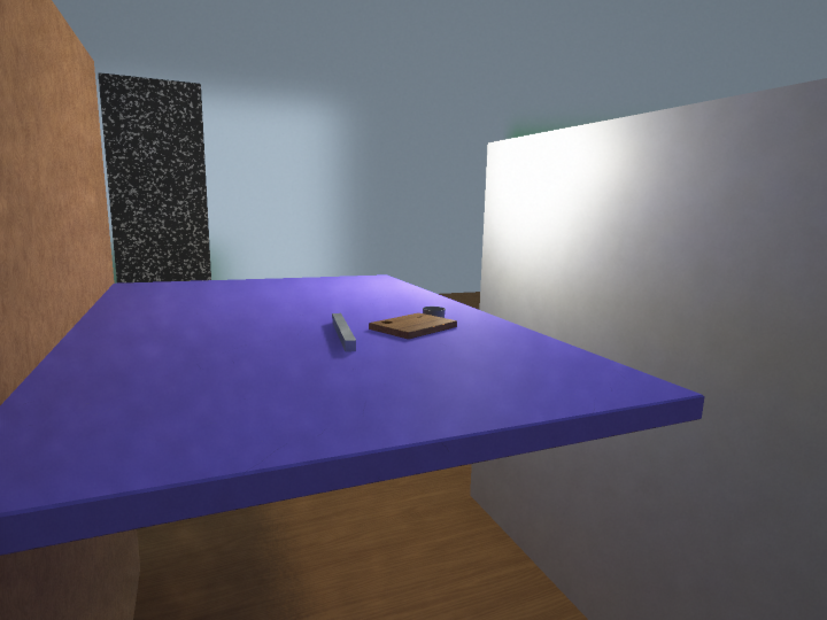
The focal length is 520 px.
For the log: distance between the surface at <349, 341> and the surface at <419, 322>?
6.9 inches
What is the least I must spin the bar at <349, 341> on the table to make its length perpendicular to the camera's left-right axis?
15°
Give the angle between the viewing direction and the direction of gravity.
79°
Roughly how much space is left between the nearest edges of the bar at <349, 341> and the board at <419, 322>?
1.5 inches
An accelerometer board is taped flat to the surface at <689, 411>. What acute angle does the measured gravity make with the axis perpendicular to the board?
90°
